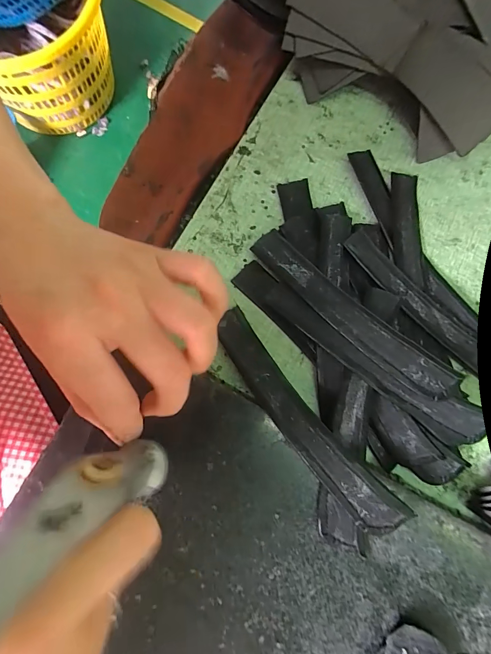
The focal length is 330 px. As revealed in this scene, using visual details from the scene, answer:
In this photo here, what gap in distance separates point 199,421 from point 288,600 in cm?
11.1

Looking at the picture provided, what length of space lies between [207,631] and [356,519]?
0.103 meters

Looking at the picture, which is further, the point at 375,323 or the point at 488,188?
the point at 488,188

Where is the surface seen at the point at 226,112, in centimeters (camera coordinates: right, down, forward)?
(-1.6, -17.6, 27.0)

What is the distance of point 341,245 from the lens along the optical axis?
0.740 feet

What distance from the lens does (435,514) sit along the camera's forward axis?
19.3 centimetres

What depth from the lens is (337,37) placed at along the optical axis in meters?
0.230

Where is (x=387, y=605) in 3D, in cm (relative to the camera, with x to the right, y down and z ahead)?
(8.0, 15.7, 18.6)

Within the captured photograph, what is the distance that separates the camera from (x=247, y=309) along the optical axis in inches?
9.25

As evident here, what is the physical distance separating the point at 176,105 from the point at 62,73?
0.831 meters

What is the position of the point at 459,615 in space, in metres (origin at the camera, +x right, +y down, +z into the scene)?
(0.121, 0.163, 0.186)

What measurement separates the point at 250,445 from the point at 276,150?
0.215 metres

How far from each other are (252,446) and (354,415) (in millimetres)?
65

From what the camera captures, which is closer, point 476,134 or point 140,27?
point 476,134

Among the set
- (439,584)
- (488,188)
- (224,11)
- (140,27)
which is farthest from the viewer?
(140,27)

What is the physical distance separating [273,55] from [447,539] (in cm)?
36.1

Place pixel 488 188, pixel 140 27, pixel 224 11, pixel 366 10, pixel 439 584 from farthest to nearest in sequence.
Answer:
pixel 140 27 → pixel 224 11 → pixel 488 188 → pixel 366 10 → pixel 439 584

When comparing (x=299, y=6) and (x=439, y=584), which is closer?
(x=439, y=584)

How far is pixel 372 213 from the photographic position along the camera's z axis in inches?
9.74

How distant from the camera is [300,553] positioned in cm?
19.0

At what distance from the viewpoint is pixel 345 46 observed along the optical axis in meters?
0.233

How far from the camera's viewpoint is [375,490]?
189 millimetres

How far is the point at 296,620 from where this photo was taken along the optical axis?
184 millimetres
